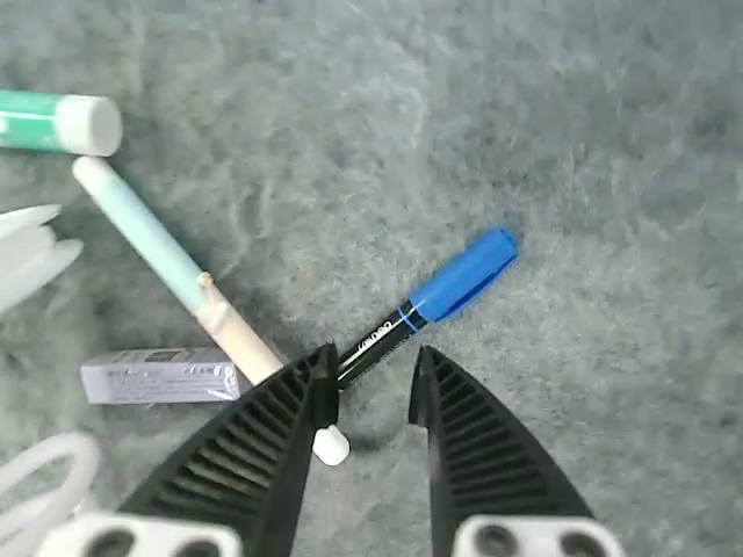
Taking its longest dimension, the small grey box measures about 6.1 cm.
The real width of the small grey box is roughly 2.1 cm.
The pale teal-and-cream pen appears at a camera distance of 19.1 cm.
